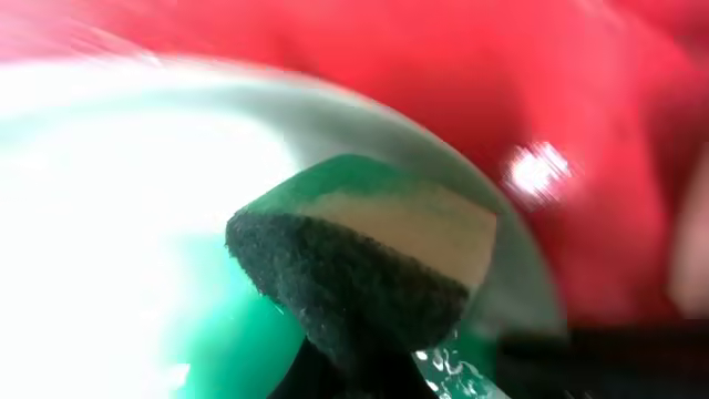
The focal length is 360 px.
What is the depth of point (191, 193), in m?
0.08
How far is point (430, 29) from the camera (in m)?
0.09
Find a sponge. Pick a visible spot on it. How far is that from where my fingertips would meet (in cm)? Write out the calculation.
Where the fingertips would meet: pixel (351, 327), depth: about 9.5 cm
Sponge: pixel (360, 244), depth: about 7.1 cm
Forward = object depth - fingertip depth = 7.1 - 9.5 = -2.4 cm
Right of the fingertips: about 0.2 cm
Down from the fingertips: about -2.5 cm
Total distance = sqrt(forward^2 + right^2 + down^2) = sqrt((-2.4)^2 + 0.2^2 + (-2.5)^2) = 3.5 cm
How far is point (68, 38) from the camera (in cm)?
7.0
